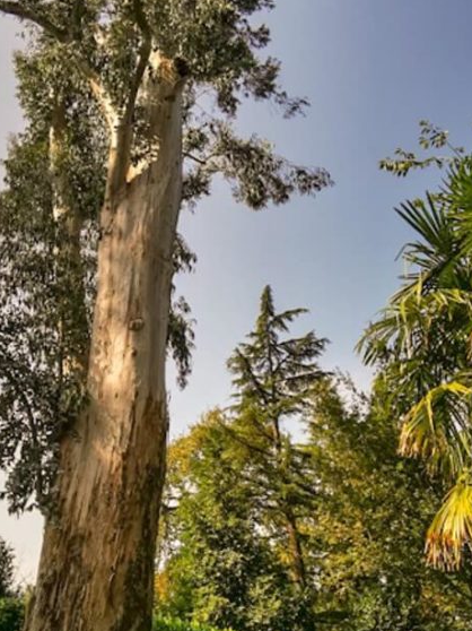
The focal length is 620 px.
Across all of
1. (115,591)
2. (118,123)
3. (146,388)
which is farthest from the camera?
(118,123)

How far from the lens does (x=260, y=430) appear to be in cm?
1637

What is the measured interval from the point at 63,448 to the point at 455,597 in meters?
8.74

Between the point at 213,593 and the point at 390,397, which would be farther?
the point at 213,593

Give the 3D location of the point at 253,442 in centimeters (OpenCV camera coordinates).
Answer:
(42, 333, 1614)

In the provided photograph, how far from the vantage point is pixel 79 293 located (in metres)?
5.84

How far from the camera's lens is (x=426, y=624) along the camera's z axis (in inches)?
446

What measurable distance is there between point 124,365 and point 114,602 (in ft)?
5.99

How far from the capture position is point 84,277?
627 cm

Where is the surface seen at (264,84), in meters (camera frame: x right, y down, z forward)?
(0.40, -3.54, 9.75)

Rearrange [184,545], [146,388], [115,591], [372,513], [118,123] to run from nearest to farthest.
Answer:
[115,591], [146,388], [118,123], [372,513], [184,545]

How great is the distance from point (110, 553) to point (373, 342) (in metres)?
3.70

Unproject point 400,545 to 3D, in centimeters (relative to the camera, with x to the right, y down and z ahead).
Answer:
(287, 409, 1124)

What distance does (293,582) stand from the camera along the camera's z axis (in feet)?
45.0

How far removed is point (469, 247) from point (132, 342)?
3449mm

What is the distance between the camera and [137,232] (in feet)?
19.0

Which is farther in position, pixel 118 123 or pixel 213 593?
pixel 213 593

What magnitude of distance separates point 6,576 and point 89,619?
8.58m

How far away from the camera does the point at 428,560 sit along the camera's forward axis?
506cm

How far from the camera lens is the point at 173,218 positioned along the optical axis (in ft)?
20.2

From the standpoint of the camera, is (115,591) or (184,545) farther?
(184,545)

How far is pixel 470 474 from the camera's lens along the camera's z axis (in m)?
5.42

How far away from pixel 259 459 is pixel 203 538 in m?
2.66
